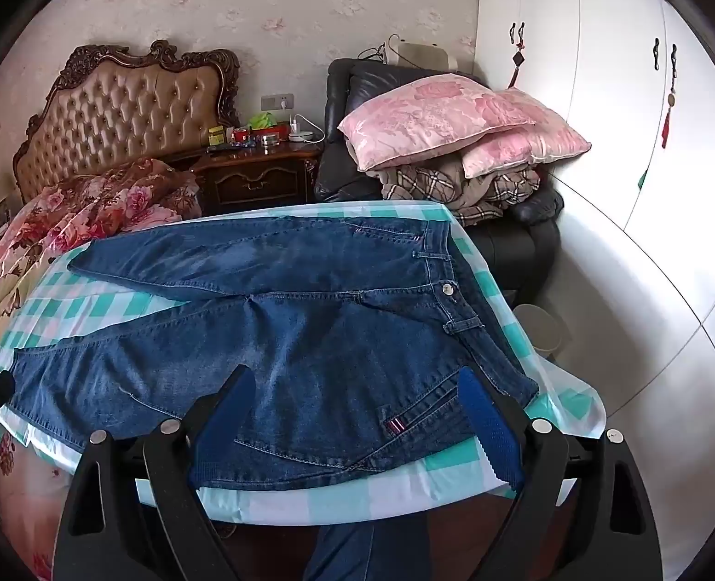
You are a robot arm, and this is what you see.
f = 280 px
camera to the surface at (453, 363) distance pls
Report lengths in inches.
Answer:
It's roughly 11.6 in from the lens.
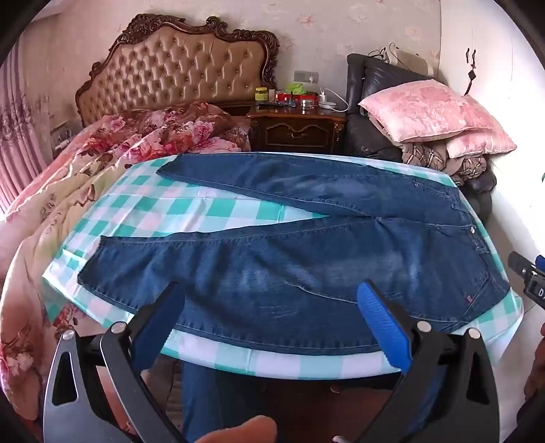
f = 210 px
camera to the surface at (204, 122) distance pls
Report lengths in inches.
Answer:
It's roughly 41.5 in from the lens.
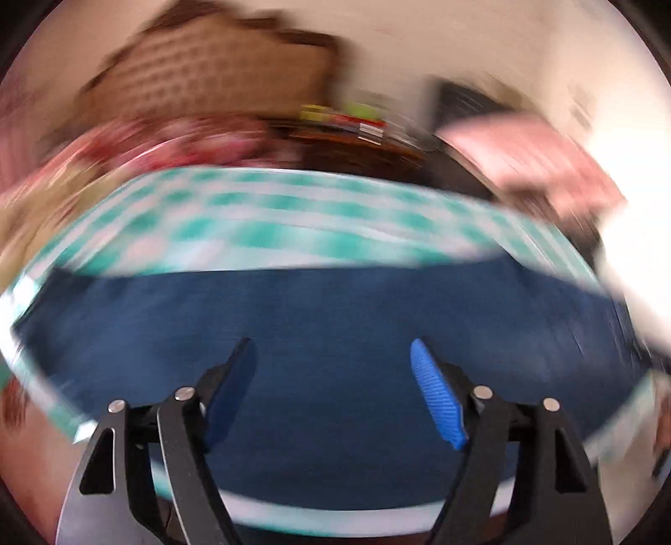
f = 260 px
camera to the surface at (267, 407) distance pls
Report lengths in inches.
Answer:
It's roughly 6.7 in from the lens.
